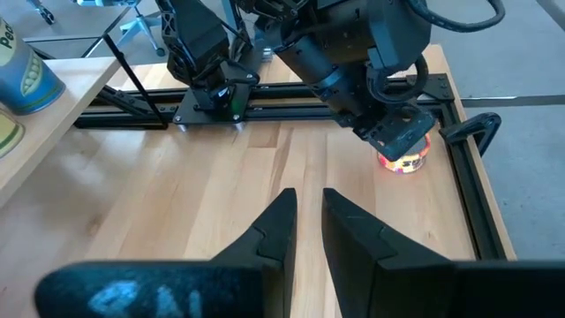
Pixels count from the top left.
the can at 32,87 left-right relation to gripper - left
the can at 32,87 distance along gripper axis - 247 mm
